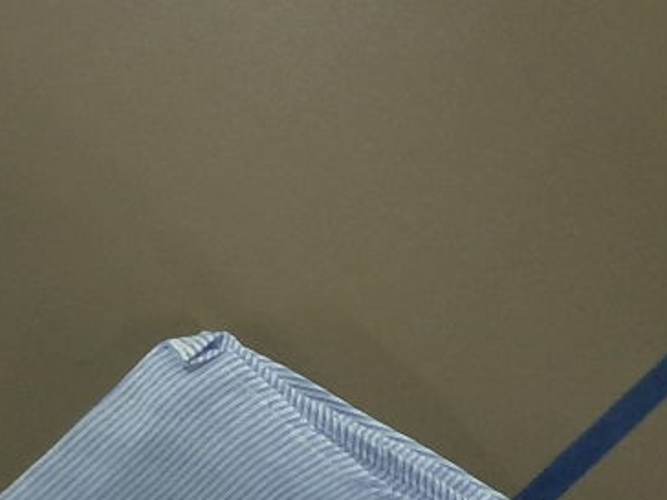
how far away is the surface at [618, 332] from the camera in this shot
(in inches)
11.4in
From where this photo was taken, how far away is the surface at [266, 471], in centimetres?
28.5cm
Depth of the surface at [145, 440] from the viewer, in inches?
11.3in
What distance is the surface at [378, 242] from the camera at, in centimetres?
29.9cm
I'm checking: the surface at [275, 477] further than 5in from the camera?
yes
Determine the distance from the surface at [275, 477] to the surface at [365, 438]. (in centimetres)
3.4cm
